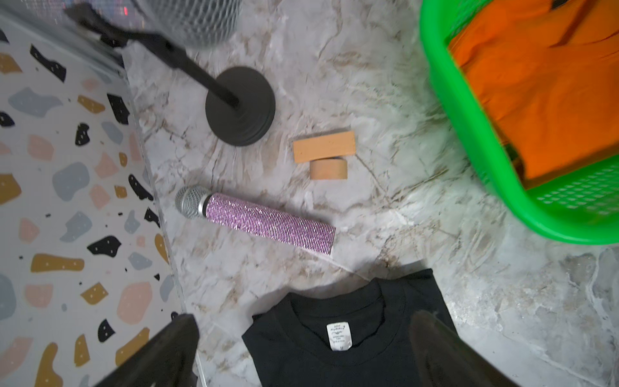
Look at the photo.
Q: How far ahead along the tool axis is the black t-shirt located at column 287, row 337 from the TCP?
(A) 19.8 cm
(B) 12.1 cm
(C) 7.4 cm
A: B
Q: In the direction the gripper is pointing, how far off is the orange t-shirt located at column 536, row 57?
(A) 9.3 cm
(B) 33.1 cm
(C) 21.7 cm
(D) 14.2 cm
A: C
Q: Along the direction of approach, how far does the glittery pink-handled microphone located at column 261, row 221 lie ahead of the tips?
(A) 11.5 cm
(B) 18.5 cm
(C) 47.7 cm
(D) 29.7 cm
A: B
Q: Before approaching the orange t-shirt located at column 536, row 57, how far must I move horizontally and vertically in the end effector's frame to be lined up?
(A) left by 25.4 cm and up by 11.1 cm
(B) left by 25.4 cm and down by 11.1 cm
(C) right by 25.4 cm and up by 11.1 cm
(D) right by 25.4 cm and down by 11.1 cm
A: C
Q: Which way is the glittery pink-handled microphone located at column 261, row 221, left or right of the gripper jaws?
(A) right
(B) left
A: B
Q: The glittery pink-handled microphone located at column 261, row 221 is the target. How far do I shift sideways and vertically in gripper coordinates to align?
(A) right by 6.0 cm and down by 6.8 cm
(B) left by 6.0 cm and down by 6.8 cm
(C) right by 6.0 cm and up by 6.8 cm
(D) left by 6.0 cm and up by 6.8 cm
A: B
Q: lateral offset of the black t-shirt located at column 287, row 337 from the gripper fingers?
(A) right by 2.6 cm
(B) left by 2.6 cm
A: B
